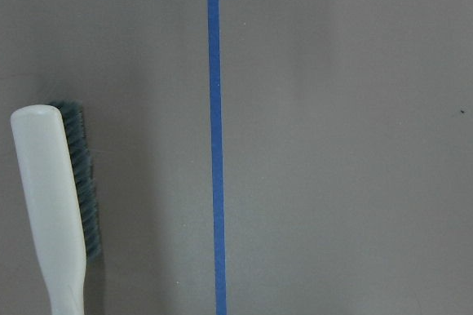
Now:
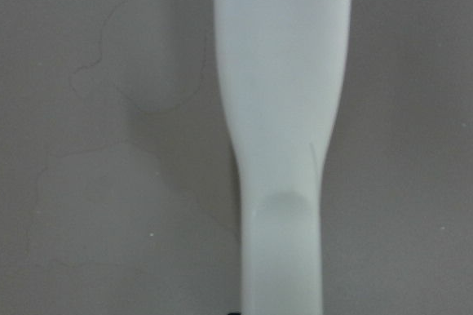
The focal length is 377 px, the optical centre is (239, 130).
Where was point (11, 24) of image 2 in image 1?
out of view
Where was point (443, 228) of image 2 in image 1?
[185, 226]
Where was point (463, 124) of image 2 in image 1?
[193, 161]
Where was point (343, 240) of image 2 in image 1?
[123, 236]
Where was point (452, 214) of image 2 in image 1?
[190, 217]
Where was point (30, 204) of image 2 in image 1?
out of view
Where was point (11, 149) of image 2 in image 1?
out of view
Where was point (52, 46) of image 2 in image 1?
out of view
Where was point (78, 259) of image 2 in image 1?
out of view
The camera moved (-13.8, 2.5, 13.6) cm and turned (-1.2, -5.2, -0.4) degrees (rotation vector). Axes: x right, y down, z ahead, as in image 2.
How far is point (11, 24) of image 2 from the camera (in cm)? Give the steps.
In image 1: out of view, so can't triangulate
Depth ≈ 21.9 cm
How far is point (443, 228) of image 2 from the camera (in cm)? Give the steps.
In image 1: (185, 226)
Lens distortion: small
With the camera's turn undone = (185, 226) rotated by (1.2, 5.2, 0.4) degrees = (219, 217)
Disparity in x = 219 - 443 = -224 px
Pixels from centre = 219 - 239 = -20 px
Depth = (focal length · move right - pixels from centre · move ahead) / disparity = (377 · (-13.8) - (-20) · 13.6) / (-224) = (-5202.6 - (-272)) / (-224) = -4930.6 / (-224) = 22.0 cm
